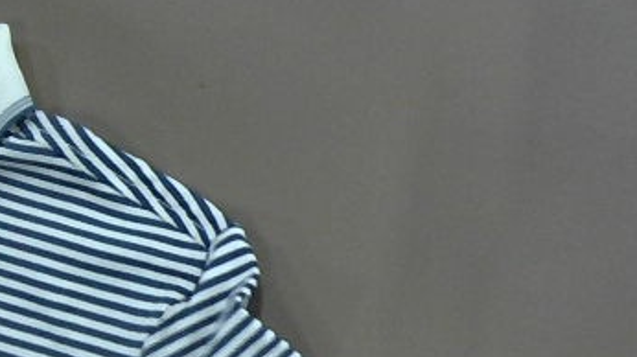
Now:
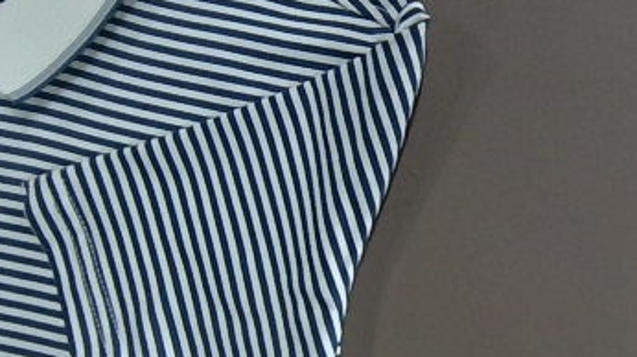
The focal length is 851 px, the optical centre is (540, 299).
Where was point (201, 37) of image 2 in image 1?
[20, 242]
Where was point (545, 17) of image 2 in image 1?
[359, 242]
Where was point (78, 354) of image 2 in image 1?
out of view
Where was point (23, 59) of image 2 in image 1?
out of view
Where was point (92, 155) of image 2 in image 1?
out of view
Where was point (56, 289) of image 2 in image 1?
out of view
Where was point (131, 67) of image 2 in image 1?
out of view
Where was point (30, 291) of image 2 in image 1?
out of view
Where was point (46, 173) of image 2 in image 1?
out of view
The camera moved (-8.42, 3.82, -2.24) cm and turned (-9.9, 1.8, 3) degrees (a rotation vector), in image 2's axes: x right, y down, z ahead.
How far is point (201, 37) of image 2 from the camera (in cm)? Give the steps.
In image 1: (20, 242)
Lens distortion: small
With the camera's turn undone = (20, 242) rotated by (9.9, -1.8, -3) degrees = (-37, 118)
Parallax in x = -37 - 201 = -238 px
Pixels from centre = -37 - 540 = -577 px
Depth = (focal length · move right - pixels from centre · move ahead) / parallax = (851 · (-8.42) - (-577) · (-2.24)) / (-238) = (-7165.42 - 1292.48) / (-238) = -8457.9 / (-238) = 35.5 cm
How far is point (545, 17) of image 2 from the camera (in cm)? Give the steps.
In image 1: (359, 242)
Lens distortion: small
With the camera's turn undone = (359, 242) rotated by (9.9, -1.8, -3) degrees = (319, 101)
Parallax in x = 319 - 545 = -226 px
Pixels from centre = 319 - 540 = -221 px
Depth = (focal length · move right - pixels from centre · move ahead) / parallax = (851 · (-8.42) - (-221) · (-2.24)) / (-226) = (-7165.42 - 495.04) / (-226) = -7660.46 / (-226) = 33.9 cm
